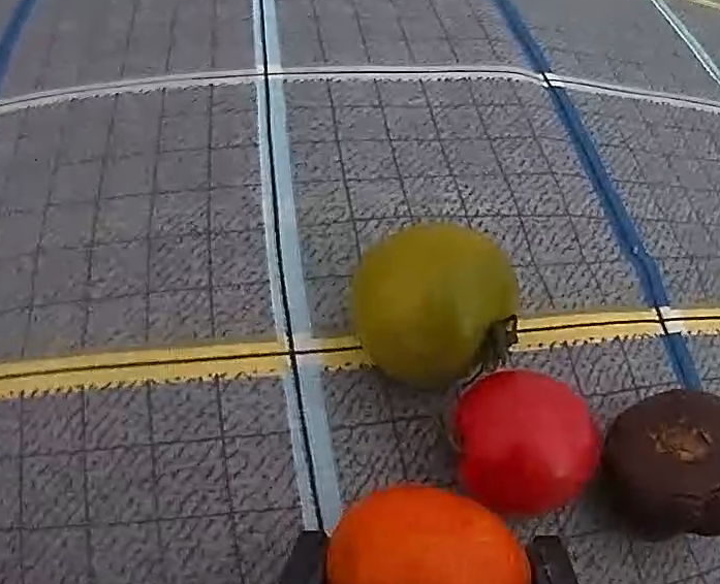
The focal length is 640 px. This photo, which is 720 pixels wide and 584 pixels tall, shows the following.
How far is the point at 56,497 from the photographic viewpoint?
12.2cm

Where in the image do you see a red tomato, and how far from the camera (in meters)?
(528,442), 0.114 meters

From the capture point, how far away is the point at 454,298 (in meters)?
0.126

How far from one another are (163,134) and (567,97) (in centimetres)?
14.2

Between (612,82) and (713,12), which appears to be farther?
(713,12)

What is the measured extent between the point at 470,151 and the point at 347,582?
0.139 meters

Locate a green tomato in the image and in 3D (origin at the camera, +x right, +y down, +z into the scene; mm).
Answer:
(435, 302), at (15, 2, 126)

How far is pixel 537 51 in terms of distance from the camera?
0.774 feet

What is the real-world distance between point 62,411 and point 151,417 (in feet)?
0.073

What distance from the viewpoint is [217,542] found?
12.1 centimetres

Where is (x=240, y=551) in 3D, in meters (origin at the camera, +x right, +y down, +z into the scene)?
(-0.025, 0.052, 0.121)

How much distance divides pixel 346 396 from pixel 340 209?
0.056m

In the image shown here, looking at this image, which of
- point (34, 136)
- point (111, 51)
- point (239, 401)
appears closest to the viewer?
point (239, 401)

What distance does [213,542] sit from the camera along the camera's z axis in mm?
121

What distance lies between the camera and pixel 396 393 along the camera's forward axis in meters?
0.145

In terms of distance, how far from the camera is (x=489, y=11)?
24.9cm

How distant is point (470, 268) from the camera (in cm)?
12.9

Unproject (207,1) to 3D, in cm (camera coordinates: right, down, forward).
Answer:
(-6.3, -11.8, 23.3)

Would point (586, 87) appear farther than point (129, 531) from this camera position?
Yes

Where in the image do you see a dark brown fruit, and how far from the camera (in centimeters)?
[688,462], 11.6 centimeters
